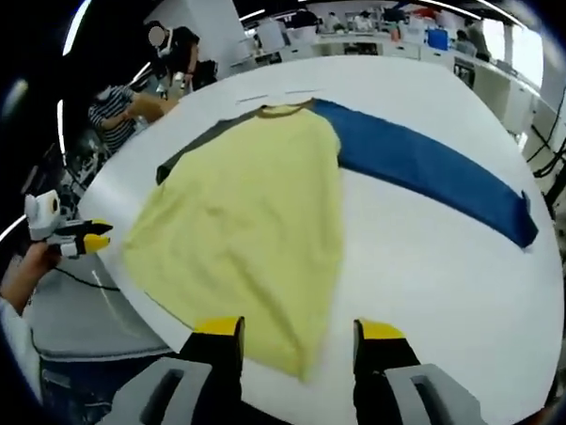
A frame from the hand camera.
Estimate the camera's range to the shirt at (252, 220). Tell me briefly.
=> Approximately 208 millimeters.
Give the depth of the blue sleeve at (426, 168) relative to the camera. Tell me briefly.
=> 176 millimeters.
From this vantage point, how far off is the grey sleeve at (196, 145)? Tell me briefly.
=> 385 millimeters, roughly.
